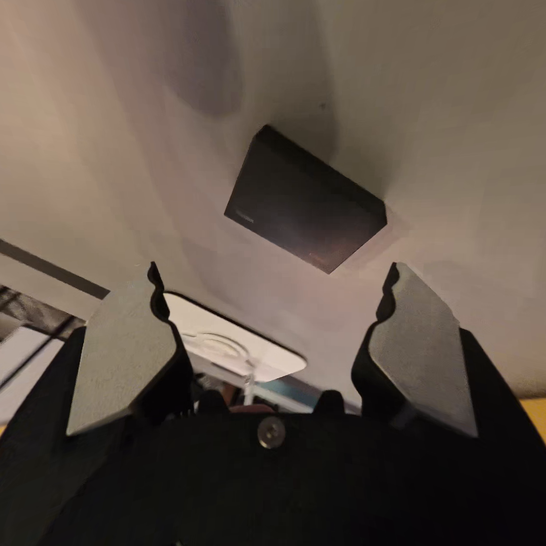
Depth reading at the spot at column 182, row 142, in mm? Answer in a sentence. The picture puts the spot at column 182, row 142 at a depth of 145mm.
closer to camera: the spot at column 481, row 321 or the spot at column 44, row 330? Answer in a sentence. Comparing the spot at column 481, row 321 with the spot at column 44, row 330, the nearer to the camera is the spot at column 481, row 321.
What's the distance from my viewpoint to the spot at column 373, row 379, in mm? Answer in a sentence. The spot at column 373, row 379 appears at a camera distance of 65mm.
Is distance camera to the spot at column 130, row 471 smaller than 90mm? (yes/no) Yes.
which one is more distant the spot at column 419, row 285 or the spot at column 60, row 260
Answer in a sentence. Between the spot at column 60, row 260 and the spot at column 419, row 285, the one that lies farther from the camera is the spot at column 60, row 260.
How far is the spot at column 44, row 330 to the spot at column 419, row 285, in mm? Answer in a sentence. Measured in 3D, the distance from the spot at column 44, row 330 to the spot at column 419, row 285 is 4987mm.
